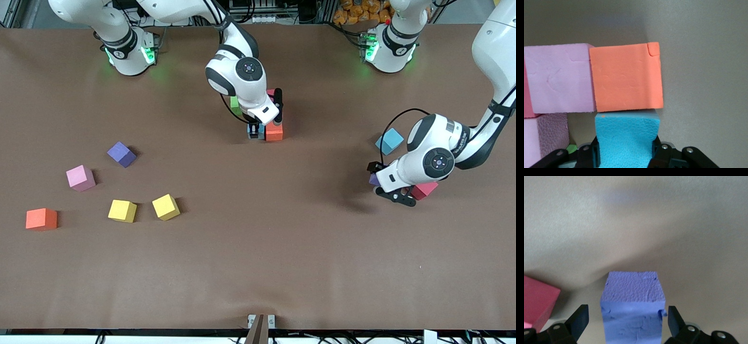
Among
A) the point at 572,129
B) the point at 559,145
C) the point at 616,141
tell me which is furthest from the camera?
the point at 572,129

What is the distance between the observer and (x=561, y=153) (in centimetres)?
10.4

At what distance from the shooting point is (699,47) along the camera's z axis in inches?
6.84

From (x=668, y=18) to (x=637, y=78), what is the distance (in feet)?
0.34

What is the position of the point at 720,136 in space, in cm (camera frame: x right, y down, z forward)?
(11.5, 7.1, 18.4)

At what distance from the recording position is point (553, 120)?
156 millimetres

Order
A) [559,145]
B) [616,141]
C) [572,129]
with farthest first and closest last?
[572,129] → [559,145] → [616,141]

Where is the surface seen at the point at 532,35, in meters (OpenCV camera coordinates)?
(-0.141, -0.066, 0.181)

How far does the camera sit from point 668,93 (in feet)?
0.59

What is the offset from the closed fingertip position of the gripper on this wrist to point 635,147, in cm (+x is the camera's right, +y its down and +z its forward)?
(0.9, -0.2, -4.1)

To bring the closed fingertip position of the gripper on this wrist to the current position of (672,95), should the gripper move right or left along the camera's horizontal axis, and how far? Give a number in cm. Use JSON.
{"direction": "right", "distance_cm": 5.8}

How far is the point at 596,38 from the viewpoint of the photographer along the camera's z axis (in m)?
0.18

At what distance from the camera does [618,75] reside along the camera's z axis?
0.12 m

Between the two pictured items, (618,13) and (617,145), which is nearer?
(617,145)

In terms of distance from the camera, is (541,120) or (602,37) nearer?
(541,120)

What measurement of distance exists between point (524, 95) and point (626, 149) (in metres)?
0.11

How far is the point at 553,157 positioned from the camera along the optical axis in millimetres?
100

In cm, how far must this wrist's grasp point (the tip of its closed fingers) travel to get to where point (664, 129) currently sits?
5.4

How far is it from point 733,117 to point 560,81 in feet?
0.70

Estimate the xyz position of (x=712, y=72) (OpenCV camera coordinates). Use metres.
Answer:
(0.099, -0.016, 0.176)

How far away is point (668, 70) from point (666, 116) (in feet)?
0.20

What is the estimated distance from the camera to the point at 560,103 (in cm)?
12.4

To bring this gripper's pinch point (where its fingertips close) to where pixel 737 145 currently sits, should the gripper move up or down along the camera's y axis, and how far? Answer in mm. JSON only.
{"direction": "down", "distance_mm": 24}

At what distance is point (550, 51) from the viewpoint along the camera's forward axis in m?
0.12

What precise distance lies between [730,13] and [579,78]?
19.5cm

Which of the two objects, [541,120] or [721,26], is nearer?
[541,120]

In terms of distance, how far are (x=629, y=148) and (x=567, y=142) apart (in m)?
0.11
